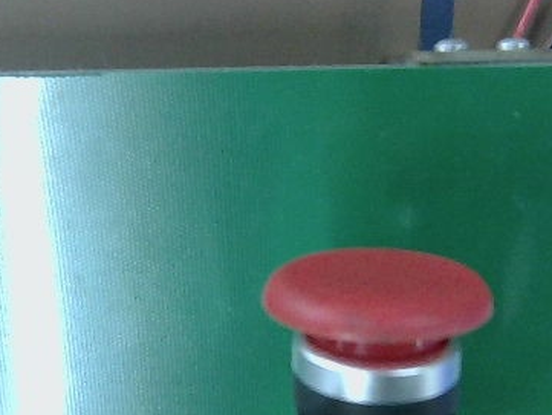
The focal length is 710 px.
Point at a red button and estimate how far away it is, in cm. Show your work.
Location: (376, 305)
Opposite edges: (265, 305), (493, 305)
Size in the image = 493 - 265 = 228 px
Real size: about 4.2 cm
Depth = focal length * real size / size in the image = 710 * 4.2 / 228 = 13.1 cm
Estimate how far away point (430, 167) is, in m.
0.17
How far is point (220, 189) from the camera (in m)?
0.17
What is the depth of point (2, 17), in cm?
23.0
